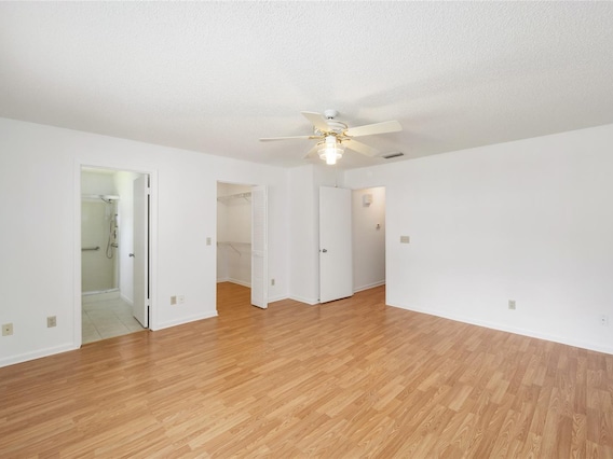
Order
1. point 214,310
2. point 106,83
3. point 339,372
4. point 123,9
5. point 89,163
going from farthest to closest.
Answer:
point 214,310
point 89,163
point 339,372
point 106,83
point 123,9

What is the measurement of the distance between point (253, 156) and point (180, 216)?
1340 millimetres

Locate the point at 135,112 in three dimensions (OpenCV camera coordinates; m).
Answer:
(-1.56, -1.08, 2.75)

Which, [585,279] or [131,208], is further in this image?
[131,208]

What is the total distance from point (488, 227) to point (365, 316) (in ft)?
6.89

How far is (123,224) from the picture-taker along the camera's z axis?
5.47 metres

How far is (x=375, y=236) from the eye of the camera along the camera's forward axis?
251 inches

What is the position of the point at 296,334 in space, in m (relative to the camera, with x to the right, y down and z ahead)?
(-0.12, 1.31, 3.65)

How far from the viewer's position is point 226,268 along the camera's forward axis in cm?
713

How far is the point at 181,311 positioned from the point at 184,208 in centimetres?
144

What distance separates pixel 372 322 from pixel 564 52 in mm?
3397

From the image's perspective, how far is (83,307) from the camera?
488 cm

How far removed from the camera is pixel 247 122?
2.93 metres

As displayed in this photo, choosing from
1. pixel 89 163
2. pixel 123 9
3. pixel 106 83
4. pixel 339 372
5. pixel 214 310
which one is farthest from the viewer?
pixel 214 310

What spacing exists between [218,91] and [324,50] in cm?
95

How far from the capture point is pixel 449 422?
1.99 m

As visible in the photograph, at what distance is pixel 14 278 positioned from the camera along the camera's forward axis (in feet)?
9.91

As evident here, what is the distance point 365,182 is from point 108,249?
544 cm

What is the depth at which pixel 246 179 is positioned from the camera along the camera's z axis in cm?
478

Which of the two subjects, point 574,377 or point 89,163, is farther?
point 89,163

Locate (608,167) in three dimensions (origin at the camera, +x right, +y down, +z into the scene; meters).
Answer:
(3.18, -0.65, 2.96)

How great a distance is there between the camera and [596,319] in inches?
120

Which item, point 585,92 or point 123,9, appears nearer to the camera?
point 123,9
